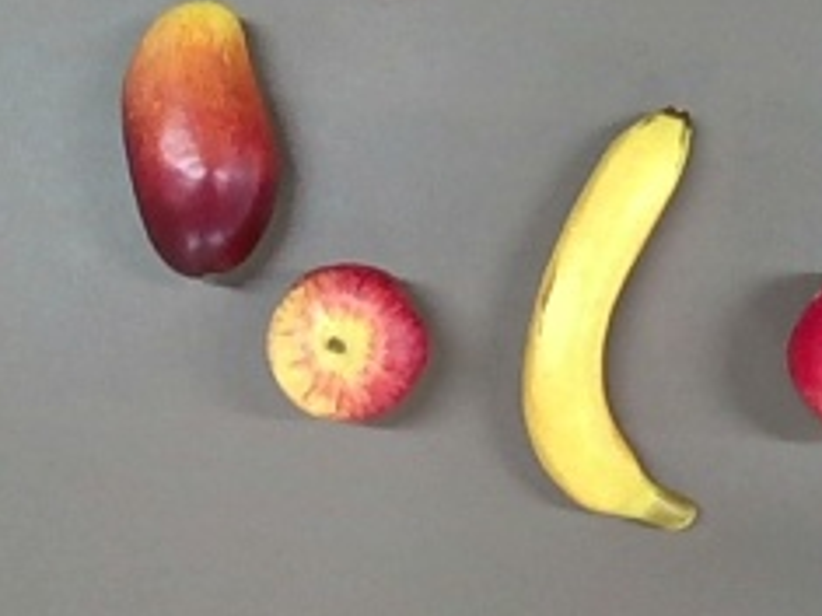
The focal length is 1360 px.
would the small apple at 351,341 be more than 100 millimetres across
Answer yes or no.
No.
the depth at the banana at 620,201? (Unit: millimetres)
599 millimetres.
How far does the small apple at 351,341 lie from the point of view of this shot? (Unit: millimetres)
589 millimetres.
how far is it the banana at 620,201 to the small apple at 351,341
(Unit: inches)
5.3 inches.
